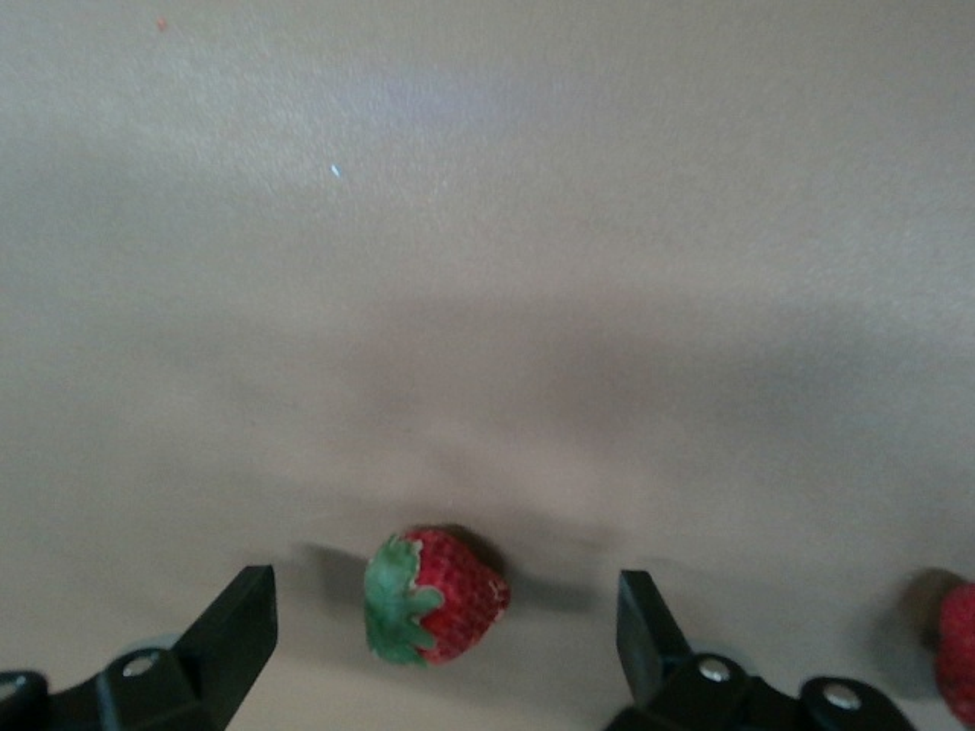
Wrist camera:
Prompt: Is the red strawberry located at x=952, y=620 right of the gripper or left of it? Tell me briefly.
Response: Going by the photo, right.

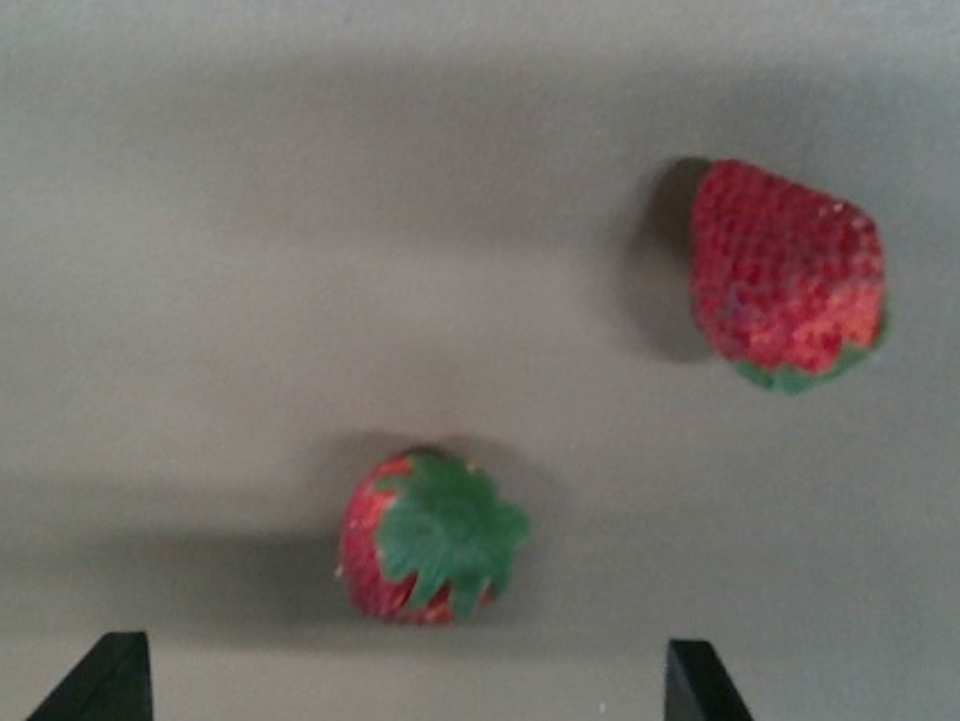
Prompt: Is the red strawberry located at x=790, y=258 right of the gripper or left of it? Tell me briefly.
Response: Going by the photo, right.

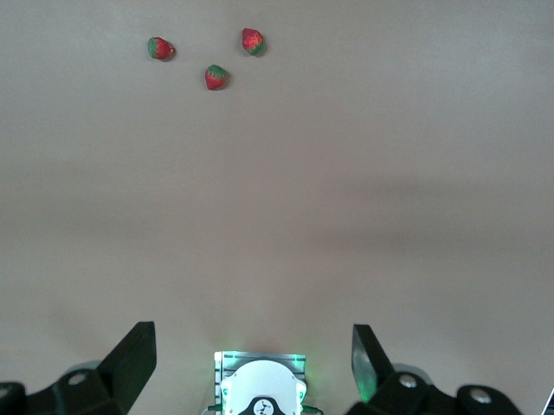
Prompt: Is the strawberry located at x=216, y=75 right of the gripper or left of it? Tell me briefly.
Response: Going by the photo, left.

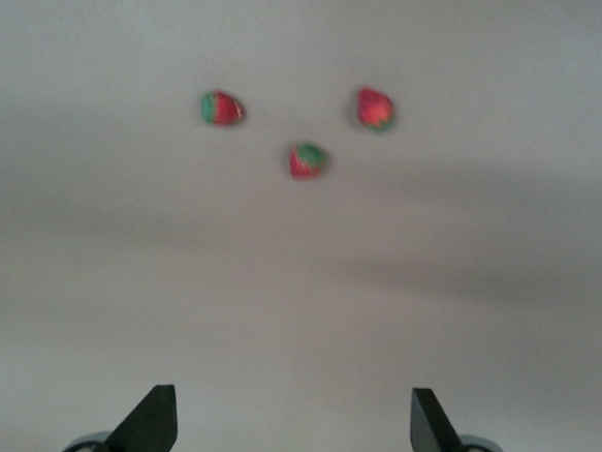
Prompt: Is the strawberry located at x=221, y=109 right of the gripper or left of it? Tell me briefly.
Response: Going by the photo, left.

